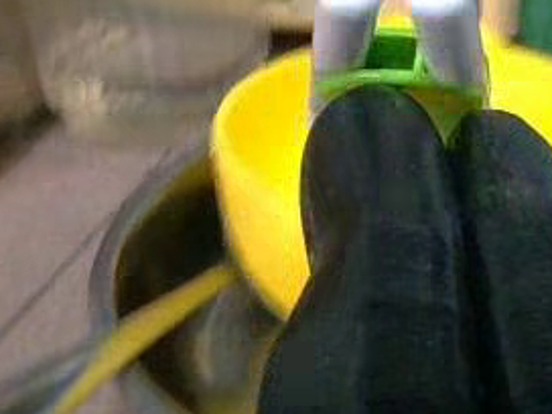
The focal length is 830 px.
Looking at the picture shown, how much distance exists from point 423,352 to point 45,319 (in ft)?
0.657

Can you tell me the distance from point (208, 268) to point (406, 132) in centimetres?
15.1

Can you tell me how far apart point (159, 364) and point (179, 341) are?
10mm

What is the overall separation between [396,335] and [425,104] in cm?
4.5

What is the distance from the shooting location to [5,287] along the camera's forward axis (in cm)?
26.0

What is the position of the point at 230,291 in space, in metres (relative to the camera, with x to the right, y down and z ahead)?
(-0.011, 0.021, 0.218)

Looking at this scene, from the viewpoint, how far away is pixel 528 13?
12.50 inches

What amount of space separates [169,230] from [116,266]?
0.025 m

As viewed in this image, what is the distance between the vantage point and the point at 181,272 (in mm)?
228

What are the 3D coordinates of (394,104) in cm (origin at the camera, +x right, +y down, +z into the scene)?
(1.4, -1.2, 9.2)

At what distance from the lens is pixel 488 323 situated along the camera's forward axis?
6.6 cm

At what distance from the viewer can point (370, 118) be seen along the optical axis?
9.0 centimetres

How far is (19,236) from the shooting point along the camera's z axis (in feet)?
0.926

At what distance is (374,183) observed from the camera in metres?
0.079

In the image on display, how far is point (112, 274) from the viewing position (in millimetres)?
210

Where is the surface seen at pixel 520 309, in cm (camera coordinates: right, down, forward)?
(2.0, 0.8, 6.4)

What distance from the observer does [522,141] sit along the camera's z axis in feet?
0.287
